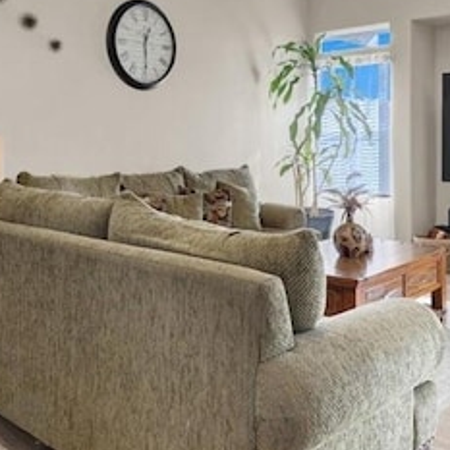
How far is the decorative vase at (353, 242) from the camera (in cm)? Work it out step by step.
Opposite edges: (333, 240), (373, 240)
True size: about 24.3 cm
Size in the image = 373 - 333 = 40 px
Focal length: about 620 px
Distance from the camera = focal length * true size / size in the image = 620 * 24.3 / 40 = 376.6 cm
